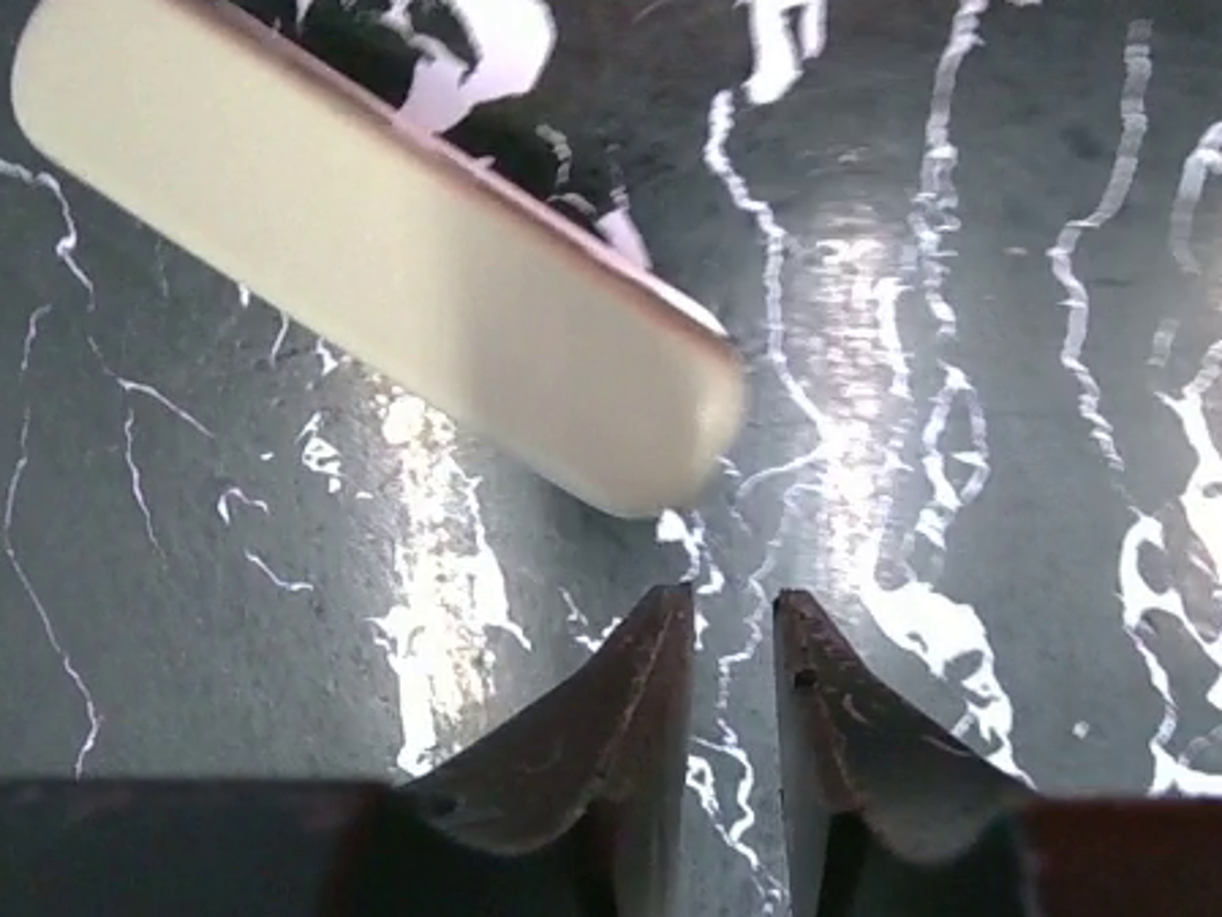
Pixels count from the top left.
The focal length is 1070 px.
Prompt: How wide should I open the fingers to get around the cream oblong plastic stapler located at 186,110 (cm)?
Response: 3.0 cm

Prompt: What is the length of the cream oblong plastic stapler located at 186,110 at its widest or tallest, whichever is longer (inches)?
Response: 4.1 in

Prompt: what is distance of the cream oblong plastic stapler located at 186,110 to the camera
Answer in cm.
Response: 13.3 cm

